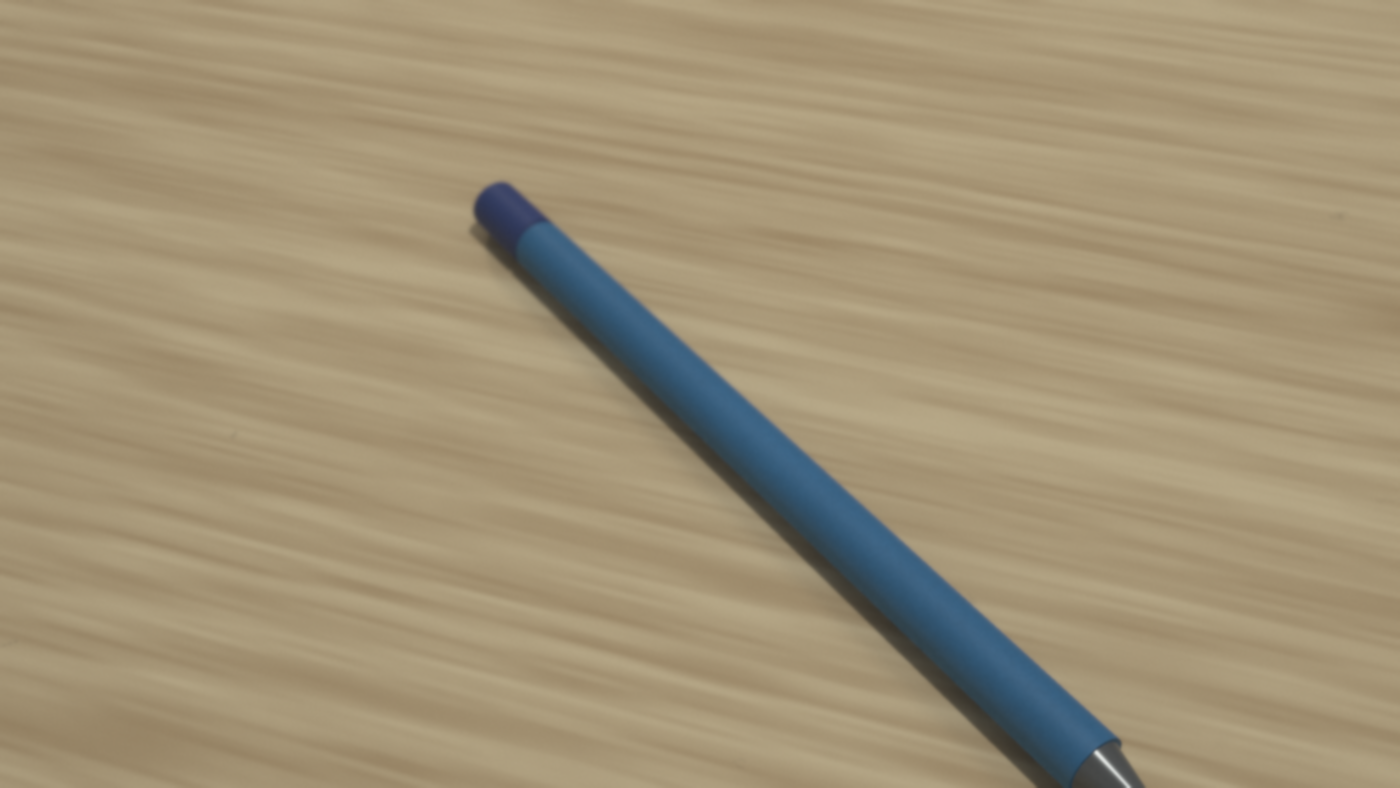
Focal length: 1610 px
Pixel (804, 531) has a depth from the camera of 19.6 centimeters.
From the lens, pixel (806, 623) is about 19.1 centimeters away.
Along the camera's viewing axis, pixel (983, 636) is 17.9 centimeters out.
